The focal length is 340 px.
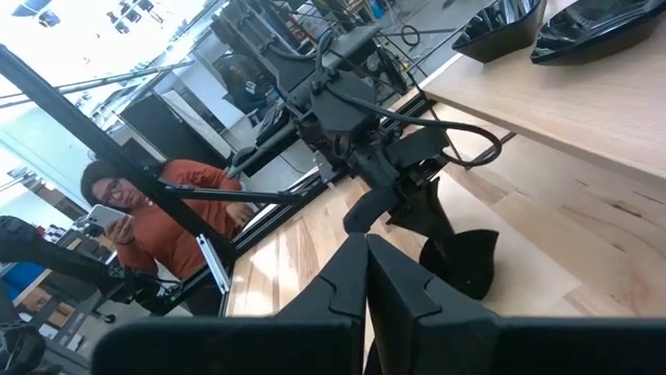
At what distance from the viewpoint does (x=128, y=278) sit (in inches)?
31.38

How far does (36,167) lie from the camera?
331.8 cm

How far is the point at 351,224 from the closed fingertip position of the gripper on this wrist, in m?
0.23

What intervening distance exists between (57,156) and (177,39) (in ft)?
6.21

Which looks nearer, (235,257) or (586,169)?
(586,169)

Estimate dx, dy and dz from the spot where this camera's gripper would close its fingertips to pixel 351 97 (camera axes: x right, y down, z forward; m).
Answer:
(0.008, -0.109, 0.221)

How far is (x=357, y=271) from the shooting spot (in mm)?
77

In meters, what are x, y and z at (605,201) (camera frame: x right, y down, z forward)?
(0.274, 0.012, 0.333)

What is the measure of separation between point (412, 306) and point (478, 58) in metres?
0.37

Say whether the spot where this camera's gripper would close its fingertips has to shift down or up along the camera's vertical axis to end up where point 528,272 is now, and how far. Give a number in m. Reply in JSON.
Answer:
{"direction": "down", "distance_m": 0.064}

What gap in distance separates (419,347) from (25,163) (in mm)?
4439

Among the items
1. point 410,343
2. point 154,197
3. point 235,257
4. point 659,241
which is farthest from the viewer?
point 235,257

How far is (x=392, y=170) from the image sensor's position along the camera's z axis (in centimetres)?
35.2

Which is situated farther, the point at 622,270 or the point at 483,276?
the point at 483,276

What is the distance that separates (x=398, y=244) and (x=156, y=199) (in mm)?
529

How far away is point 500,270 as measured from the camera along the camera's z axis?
351 millimetres

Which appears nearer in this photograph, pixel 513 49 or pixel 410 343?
pixel 410 343

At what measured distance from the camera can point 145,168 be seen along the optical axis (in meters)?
0.70

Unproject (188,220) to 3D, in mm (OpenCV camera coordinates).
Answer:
(-324, 69, 755)

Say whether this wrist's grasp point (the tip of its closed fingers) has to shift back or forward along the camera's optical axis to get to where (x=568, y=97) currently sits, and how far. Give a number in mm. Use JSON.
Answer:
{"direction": "forward", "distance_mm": 136}

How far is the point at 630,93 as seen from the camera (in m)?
0.21

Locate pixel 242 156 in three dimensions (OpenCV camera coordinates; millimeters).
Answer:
(-351, -128, 1315)

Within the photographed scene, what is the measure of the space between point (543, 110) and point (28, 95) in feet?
2.64

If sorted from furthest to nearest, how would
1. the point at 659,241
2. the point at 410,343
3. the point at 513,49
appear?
the point at 513,49 → the point at 659,241 → the point at 410,343

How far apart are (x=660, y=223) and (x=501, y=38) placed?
0.717ft

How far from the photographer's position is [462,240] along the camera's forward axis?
36.2 centimetres

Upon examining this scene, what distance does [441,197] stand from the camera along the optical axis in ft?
1.64
